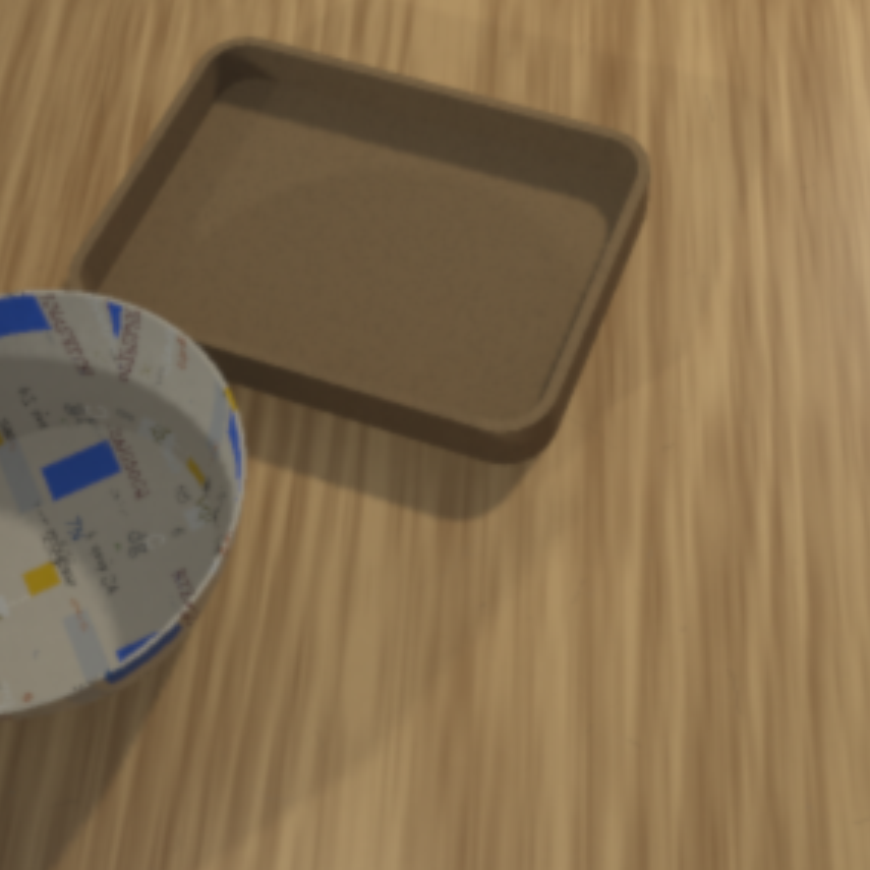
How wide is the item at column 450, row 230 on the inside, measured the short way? 11.1 cm
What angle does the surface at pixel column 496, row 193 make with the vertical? 90°
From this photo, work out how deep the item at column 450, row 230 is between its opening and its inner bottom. 1.6 cm
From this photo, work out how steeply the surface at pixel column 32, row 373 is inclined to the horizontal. 68°
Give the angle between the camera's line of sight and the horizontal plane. 59°
